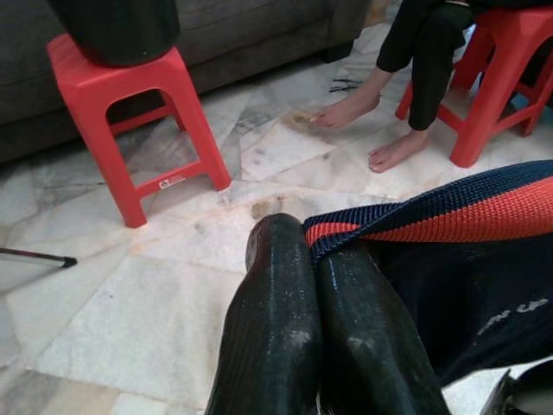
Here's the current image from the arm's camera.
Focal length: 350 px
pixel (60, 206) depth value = 1039 millimeters.
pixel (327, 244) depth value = 70 millimeters.
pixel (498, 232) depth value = 72 millimeters.
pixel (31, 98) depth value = 937 millimeters.
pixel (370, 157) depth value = 1127 millimeters.
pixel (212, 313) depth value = 840 millimeters.
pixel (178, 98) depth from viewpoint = 846 millimeters.
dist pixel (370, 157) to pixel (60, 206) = 961 millimeters.
